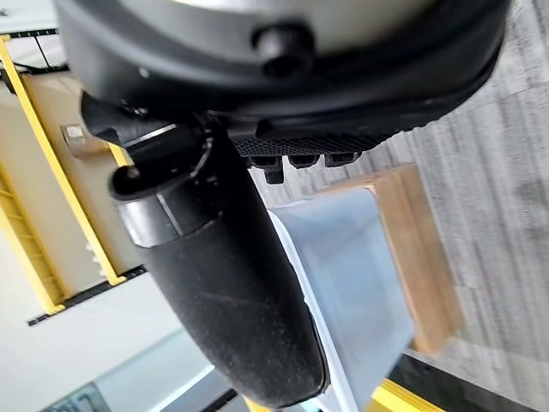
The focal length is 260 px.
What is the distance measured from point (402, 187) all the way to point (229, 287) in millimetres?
679

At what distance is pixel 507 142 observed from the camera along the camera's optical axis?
0.51 metres

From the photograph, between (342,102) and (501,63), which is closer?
(342,102)

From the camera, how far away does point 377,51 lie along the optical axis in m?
0.05

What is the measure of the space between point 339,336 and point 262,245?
531 millimetres

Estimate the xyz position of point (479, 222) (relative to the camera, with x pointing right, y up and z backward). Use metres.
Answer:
(0.483, -0.023, -0.611)

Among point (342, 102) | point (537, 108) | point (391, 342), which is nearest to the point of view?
point (342, 102)

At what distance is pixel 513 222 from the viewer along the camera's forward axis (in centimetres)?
55.6

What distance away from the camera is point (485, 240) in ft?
2.03

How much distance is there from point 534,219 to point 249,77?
0.71 meters

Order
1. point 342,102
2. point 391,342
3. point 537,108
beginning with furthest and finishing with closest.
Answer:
1. point 391,342
2. point 537,108
3. point 342,102

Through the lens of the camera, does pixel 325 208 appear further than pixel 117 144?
Yes

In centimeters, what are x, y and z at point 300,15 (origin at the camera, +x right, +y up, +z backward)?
(0.4, 3.2, -4.2)

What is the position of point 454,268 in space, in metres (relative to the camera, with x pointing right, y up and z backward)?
(0.496, -0.152, -0.714)

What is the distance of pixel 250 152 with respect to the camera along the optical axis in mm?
88

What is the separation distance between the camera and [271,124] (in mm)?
62

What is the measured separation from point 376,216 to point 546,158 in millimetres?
314

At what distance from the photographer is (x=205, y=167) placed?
58 mm

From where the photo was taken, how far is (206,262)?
60 millimetres

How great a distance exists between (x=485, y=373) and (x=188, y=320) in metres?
1.08

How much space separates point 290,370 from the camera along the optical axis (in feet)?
0.24

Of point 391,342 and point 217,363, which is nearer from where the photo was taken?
point 217,363

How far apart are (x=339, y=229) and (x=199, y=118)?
20.05 inches
